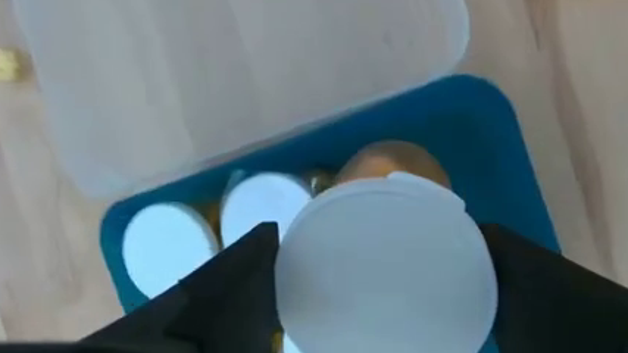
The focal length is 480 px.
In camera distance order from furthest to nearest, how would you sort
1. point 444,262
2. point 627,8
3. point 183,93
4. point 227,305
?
point 183,93 > point 627,8 > point 444,262 > point 227,305

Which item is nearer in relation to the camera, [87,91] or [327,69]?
[327,69]

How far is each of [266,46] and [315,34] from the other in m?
0.028

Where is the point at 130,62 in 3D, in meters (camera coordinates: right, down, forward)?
(-0.107, -0.067, 0.282)

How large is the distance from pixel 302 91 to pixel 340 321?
16.8 centimetres

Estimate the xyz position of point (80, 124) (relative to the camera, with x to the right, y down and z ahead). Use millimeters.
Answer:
(-144, -32, 300)

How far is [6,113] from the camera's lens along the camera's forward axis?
1.042 ft

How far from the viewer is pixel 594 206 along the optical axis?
0.695 feet

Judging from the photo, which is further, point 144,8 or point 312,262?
point 144,8

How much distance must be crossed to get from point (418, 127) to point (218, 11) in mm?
140

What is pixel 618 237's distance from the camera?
0.210 metres

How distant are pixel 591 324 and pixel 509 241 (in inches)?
1.16

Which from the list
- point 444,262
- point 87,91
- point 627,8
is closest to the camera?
point 444,262

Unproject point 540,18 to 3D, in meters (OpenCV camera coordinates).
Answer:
(0.103, -0.072, 0.209)

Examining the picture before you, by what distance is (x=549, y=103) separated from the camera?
0.213m

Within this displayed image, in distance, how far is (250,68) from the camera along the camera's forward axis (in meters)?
0.258

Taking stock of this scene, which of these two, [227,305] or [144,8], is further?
[144,8]

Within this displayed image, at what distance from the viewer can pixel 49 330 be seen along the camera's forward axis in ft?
1.076

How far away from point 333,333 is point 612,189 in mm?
173

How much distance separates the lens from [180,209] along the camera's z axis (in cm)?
20.4

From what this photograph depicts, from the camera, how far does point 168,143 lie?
0.280m

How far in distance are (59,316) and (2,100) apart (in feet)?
0.482

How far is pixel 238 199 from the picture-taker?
0.193m
